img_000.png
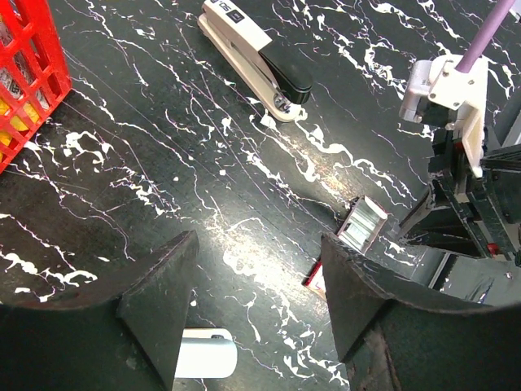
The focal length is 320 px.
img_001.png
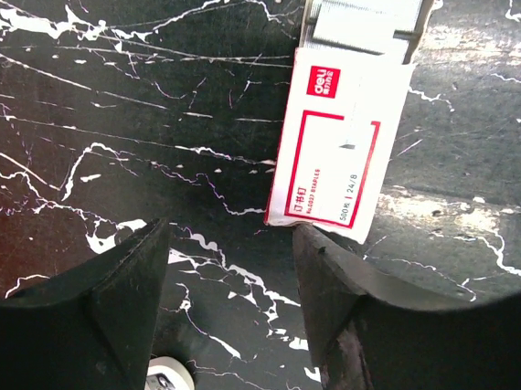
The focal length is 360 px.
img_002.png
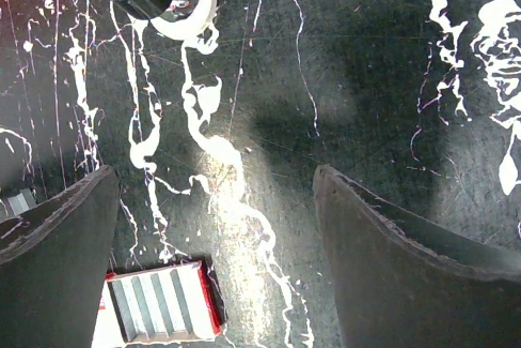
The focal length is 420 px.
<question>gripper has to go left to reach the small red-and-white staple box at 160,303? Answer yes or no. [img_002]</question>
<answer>yes</answer>
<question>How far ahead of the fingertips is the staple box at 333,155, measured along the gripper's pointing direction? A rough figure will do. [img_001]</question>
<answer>1cm</answer>
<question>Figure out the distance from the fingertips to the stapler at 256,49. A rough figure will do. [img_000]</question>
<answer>23cm</answer>
